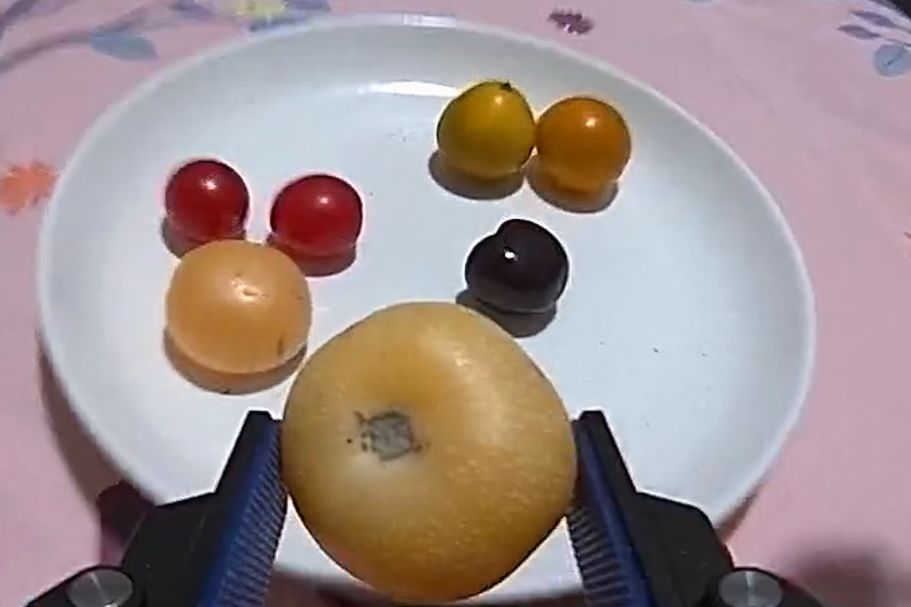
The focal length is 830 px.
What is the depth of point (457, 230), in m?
0.30
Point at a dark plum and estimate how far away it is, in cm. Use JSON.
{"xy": [513, 261], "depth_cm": 26.1}
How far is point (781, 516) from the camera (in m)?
0.23
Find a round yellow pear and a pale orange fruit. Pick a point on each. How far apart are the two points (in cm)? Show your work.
Round yellow pear: at (426, 450), depth ≈ 10.7 cm
Pale orange fruit: at (237, 308), depth ≈ 23.2 cm
Gap across the image ≈ 5.4 cm
Depth gap = 23.2 − 10.7 = 12.5 cm
Distance = √(gap across the image² + depth gap²) = √(5.4² + 12.5²) = 13.6 cm
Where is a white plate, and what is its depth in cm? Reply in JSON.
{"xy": [703, 313], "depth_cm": 28.1}
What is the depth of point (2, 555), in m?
0.20
